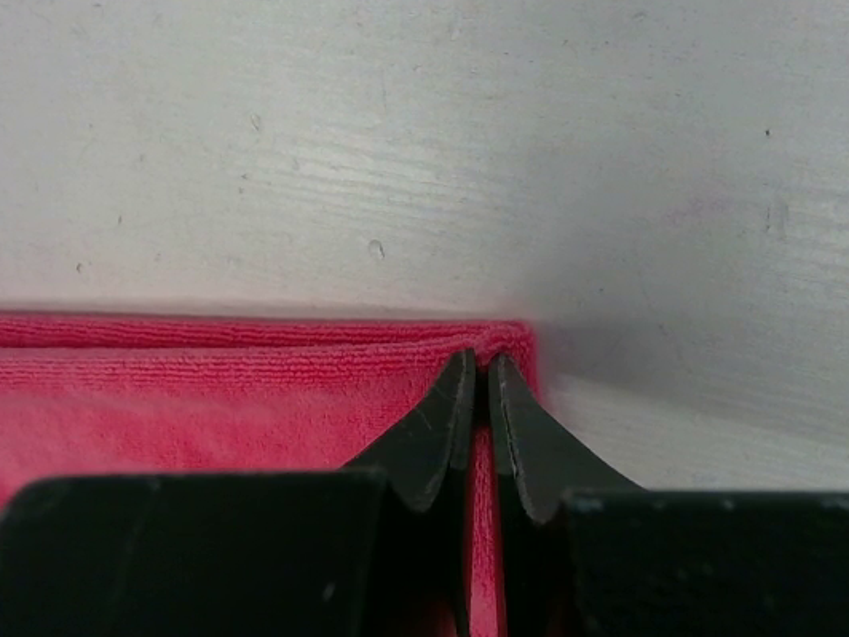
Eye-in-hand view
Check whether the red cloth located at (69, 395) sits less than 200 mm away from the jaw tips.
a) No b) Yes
b
